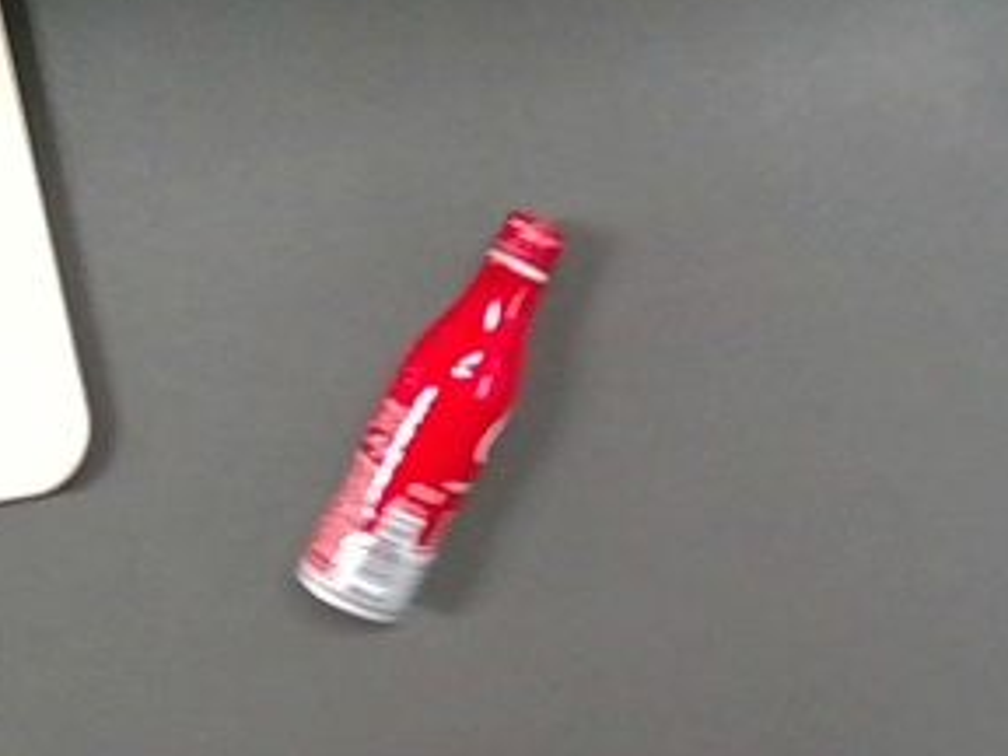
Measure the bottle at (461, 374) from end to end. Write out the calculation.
True size ≈ 18.5 cm
Opposite edges: (343, 607), (540, 221)
Size in the image = √((540 - 343)² + (607 - 221)²) = 433 px
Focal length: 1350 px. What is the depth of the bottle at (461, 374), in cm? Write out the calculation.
Distance = focal length × true size / size in the image = 1350 × 18.5 / 433 = 57.7 cm
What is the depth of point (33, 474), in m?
0.631
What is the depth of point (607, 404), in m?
0.616
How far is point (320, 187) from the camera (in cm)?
60.9
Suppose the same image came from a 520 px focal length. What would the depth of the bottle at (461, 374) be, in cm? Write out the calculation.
Distance = focal length × true size / size in the image = 520 × 18.5 / 433 = 22.2 cm
